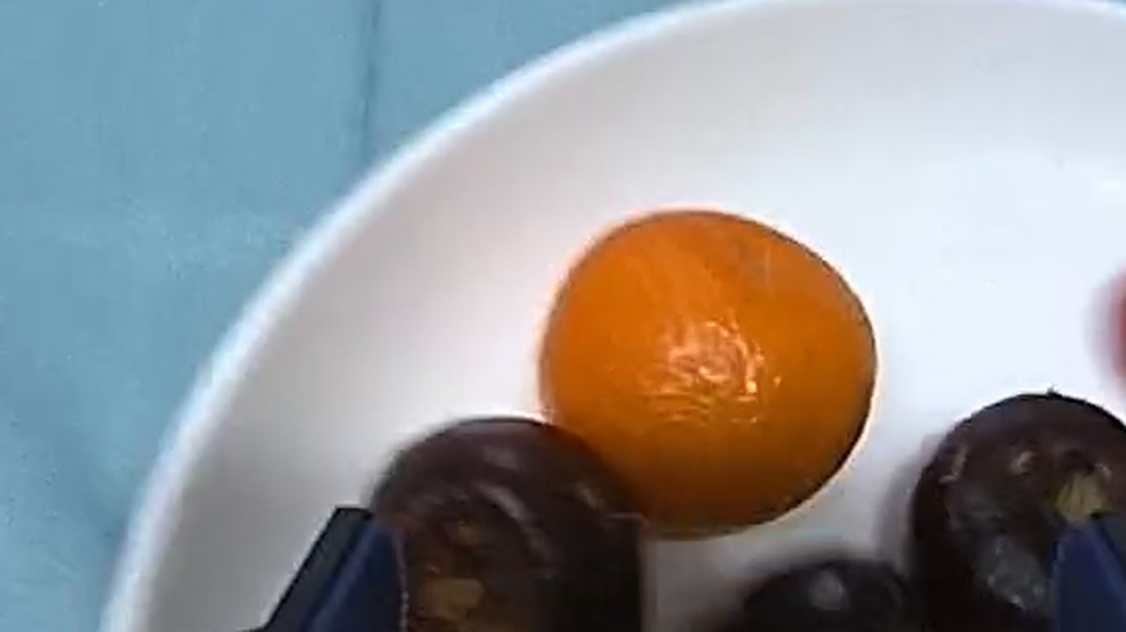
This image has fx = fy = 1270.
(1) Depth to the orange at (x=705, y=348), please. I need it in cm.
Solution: roughly 16.3 cm
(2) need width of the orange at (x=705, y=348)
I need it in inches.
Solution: roughly 1.8 in
